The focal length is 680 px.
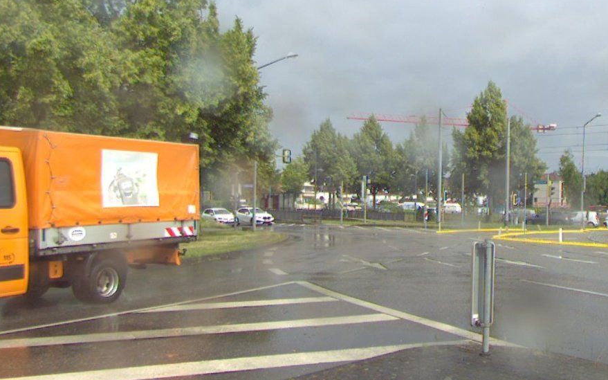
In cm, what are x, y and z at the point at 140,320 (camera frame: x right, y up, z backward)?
(-266, -206, -1141)

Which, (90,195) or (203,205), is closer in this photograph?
(90,195)

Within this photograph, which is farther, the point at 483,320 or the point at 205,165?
the point at 205,165

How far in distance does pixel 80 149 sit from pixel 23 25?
717 cm

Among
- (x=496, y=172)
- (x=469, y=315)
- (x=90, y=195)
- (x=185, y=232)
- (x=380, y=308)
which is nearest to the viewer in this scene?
(x=469, y=315)

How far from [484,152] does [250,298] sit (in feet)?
216

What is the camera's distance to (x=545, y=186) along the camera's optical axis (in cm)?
5202

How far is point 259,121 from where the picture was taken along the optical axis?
110 ft

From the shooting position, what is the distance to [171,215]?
11.9 metres

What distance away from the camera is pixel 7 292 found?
9345 millimetres

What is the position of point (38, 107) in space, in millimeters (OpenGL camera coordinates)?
(-7295, 2170, -19652)

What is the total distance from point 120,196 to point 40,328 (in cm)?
221

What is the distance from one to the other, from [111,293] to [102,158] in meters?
2.10

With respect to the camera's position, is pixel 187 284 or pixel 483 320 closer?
pixel 483 320

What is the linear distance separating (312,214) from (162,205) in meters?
48.7

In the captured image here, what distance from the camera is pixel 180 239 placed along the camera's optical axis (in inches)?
503

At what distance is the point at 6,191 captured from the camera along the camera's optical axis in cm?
929

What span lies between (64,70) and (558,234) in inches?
721

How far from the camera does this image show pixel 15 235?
9.43 metres

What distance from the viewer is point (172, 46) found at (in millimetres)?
25600

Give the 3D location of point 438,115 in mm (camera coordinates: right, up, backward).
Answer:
(10247, 5399, -50938)

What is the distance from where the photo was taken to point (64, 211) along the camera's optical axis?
10.2 m

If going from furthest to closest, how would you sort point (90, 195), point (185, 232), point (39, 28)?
point (39, 28)
point (185, 232)
point (90, 195)
